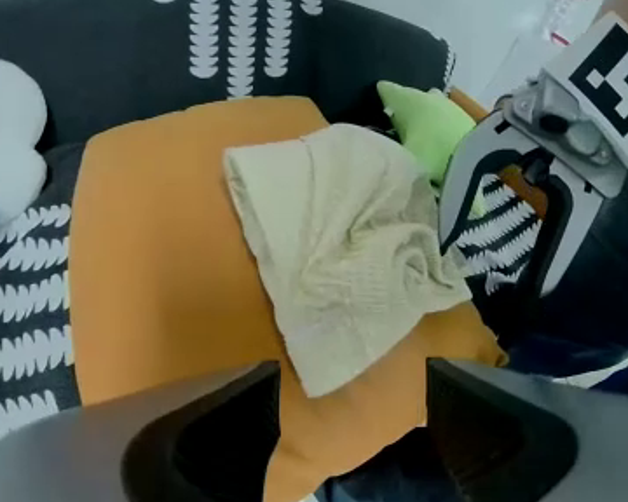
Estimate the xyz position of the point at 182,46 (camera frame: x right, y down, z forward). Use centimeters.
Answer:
(-22.9, -33.0, 34.8)

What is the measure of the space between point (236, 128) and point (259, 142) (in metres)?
0.05

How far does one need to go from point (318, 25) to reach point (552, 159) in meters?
0.50

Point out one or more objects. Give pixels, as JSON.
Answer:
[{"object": "cube", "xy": [627, 84]}]

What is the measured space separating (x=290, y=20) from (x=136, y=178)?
15.13 inches

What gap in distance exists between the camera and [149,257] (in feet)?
0.86

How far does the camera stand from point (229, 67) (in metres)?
0.40

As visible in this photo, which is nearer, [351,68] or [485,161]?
[485,161]

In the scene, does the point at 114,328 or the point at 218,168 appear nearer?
the point at 114,328

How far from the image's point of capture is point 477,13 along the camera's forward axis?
1.700 feet

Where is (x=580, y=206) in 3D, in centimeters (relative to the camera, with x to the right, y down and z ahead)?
(18.1, -2.8, 12.5)

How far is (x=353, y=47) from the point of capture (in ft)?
1.54

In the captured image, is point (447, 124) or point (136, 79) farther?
point (447, 124)

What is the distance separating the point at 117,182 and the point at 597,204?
1.582 ft

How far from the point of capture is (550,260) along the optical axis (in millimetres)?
138

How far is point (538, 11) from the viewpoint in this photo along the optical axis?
1.747 feet

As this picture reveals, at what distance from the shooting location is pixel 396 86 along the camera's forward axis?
0.53 m

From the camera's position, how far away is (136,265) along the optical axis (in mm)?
256
